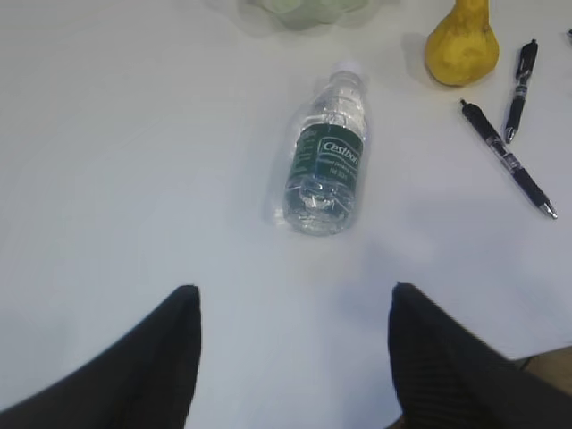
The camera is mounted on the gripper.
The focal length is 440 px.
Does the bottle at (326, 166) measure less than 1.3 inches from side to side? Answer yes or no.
no
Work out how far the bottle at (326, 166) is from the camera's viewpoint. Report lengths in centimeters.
36.4 centimeters
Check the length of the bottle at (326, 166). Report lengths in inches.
6.5 inches
